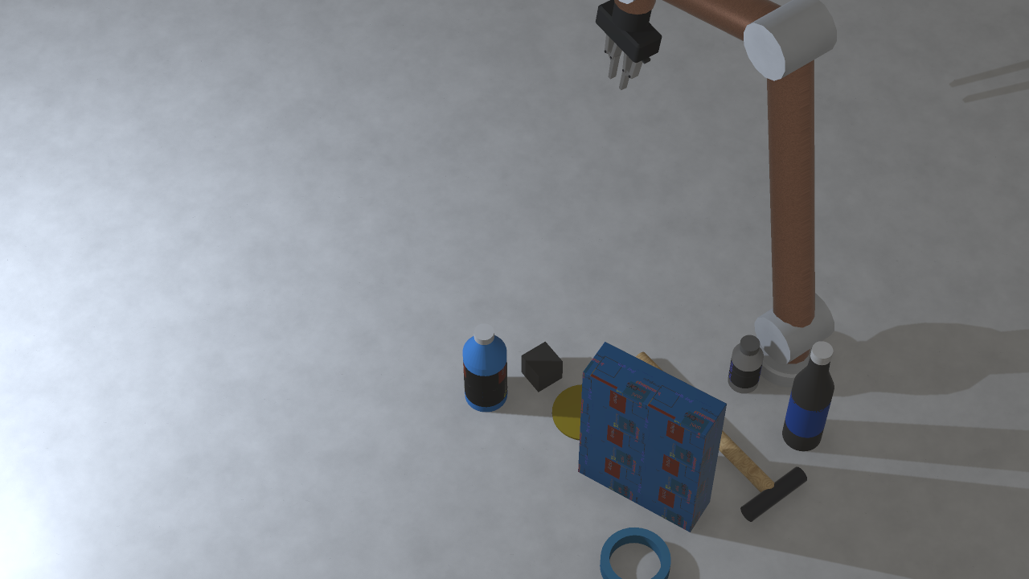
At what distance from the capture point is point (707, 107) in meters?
3.052

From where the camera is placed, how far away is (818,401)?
2.526 metres

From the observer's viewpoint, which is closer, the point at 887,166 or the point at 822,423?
the point at 822,423

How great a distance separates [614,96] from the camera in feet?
10.068

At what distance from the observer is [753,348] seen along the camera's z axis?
2.624m

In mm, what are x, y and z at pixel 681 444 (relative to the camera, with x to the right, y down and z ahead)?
(230, 213, 2388)

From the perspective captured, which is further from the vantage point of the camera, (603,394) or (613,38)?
(613,38)

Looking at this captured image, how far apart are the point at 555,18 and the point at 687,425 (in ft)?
3.576

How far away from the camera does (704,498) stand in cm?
253.5

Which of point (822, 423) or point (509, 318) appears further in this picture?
point (509, 318)

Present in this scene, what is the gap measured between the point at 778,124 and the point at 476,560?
0.767m

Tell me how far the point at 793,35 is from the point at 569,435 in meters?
0.743

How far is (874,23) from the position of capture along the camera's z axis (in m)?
3.170

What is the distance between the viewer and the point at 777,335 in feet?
8.612

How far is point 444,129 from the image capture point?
3.025m

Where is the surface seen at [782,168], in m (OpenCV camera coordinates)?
(0.371, -0.168, 2.404)

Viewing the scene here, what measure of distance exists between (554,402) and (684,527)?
0.290 metres
